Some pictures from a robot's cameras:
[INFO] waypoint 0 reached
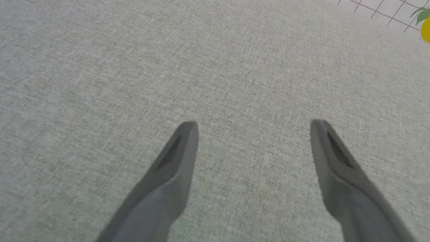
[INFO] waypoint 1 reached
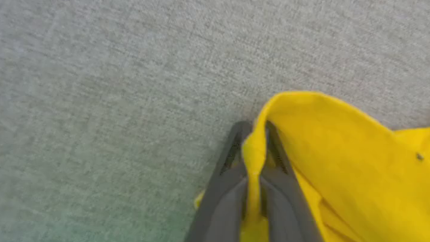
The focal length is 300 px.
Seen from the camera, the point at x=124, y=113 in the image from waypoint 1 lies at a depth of 3.8 inches.
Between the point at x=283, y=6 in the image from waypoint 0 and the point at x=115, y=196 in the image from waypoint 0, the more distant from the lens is the point at x=283, y=6 in the image from waypoint 0.
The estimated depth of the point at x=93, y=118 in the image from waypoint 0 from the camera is 5.7 inches.
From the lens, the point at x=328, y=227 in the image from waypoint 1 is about 3.7 inches away.
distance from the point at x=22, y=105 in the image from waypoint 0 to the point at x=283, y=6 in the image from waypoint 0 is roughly 8.4 inches
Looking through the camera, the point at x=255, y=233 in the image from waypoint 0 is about 4.8 inches away.
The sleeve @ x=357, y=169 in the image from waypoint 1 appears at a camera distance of 3.4 inches.
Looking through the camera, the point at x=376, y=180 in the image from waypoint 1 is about 3.4 inches away.
